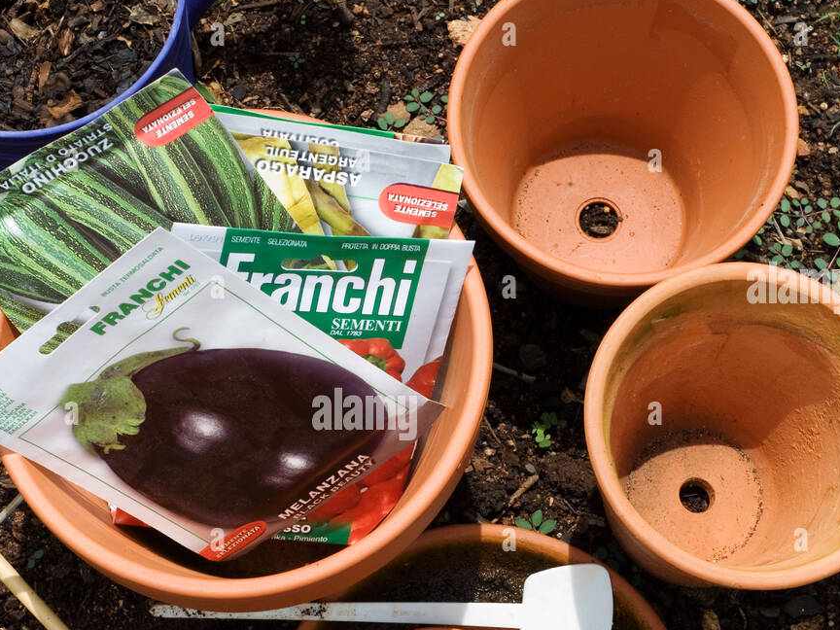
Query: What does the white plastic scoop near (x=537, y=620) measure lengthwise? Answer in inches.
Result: It's 11.7 inches long.
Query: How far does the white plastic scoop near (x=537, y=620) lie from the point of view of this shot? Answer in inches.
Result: It's 33.3 inches away.
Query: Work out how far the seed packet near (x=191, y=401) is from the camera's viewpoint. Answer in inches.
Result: About 27.1 inches.
